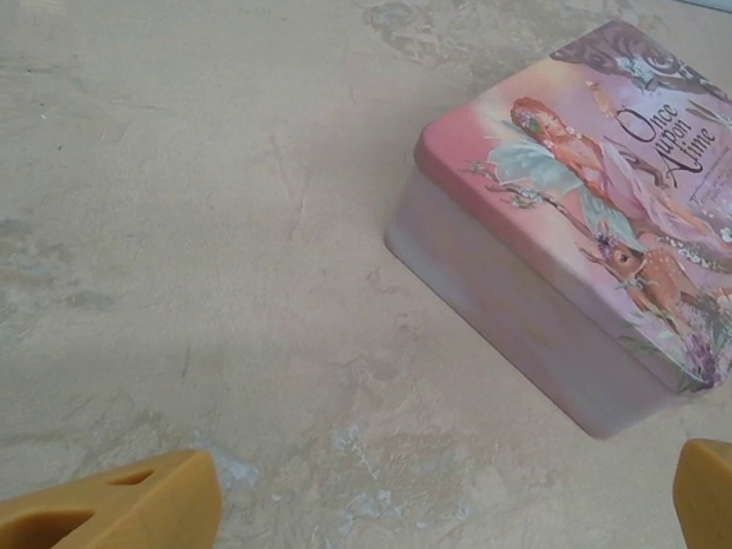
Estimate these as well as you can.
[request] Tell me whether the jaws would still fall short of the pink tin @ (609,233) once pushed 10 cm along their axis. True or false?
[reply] true
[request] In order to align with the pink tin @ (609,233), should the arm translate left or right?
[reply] right
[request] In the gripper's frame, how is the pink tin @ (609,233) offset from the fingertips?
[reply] 7.7 cm to the right, 2.4 cm down and 17.3 cm forward
